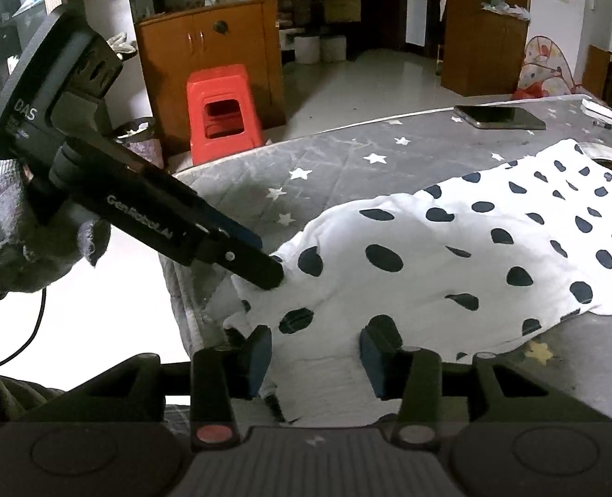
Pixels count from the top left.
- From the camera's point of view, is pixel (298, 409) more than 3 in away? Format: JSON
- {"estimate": true}
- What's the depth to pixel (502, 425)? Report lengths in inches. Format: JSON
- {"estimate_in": 2.0}
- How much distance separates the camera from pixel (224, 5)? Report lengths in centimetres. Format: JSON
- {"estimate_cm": 144.1}
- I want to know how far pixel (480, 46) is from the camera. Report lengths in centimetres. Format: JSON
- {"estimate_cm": 226.5}
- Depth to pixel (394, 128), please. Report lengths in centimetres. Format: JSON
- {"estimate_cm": 43.3}
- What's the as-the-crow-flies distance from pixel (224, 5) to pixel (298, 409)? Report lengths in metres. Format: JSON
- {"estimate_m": 1.920}
